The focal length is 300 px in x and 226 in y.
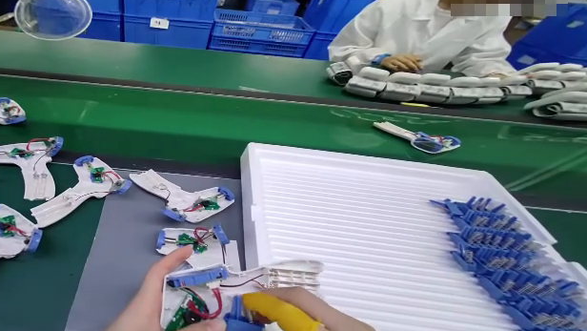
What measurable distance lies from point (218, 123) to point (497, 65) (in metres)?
0.902

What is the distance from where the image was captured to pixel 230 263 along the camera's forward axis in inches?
14.67

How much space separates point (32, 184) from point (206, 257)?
0.274 m

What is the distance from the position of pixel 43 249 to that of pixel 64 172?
176 millimetres

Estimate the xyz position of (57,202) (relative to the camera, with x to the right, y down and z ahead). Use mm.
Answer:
(-298, 71, 316)

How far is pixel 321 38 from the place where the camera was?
1.996 m

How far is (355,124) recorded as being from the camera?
4.884 feet

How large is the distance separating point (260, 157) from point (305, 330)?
32.0 centimetres

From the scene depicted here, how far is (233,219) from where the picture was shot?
430mm

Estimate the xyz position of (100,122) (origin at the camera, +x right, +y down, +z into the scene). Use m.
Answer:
(-0.581, -0.182, 0.799)

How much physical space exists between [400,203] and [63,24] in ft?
2.677

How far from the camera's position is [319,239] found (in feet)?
1.419

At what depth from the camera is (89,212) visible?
34.1cm

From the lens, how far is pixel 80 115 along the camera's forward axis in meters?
0.775

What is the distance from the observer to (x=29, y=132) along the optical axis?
1.415 feet

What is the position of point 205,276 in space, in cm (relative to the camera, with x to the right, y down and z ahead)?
(-6.2, 11.1, 22.3)

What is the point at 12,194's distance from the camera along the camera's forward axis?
30.3 cm
